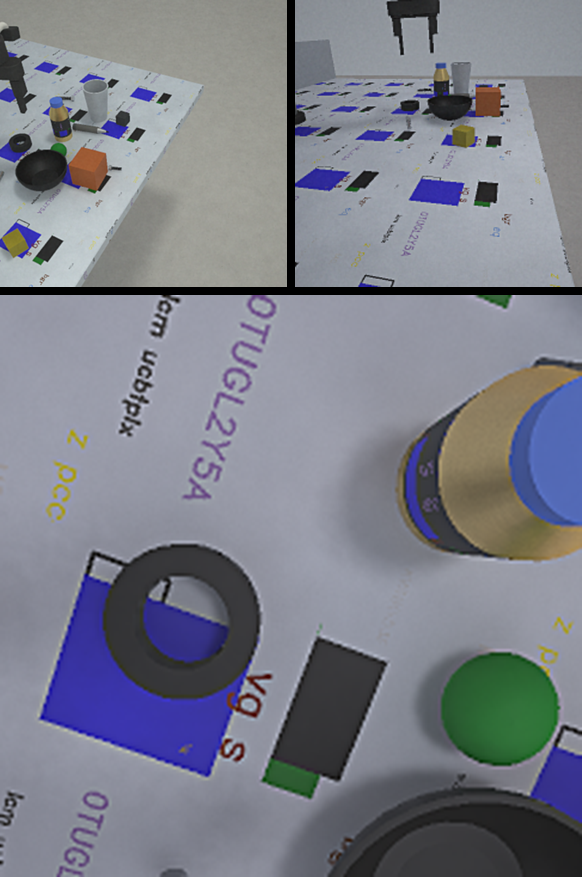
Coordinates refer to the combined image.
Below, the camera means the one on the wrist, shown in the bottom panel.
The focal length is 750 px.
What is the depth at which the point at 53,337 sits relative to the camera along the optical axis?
0.265 metres

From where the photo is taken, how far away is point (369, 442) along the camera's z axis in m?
0.269

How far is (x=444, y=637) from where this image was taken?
0.274 m

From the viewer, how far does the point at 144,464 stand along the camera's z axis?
26.8cm

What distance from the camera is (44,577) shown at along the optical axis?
0.883ft

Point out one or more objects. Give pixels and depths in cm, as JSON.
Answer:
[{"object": "bottle", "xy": [537, 464], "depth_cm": 15.6}, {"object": "ball", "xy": [499, 707], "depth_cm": 23.7}]
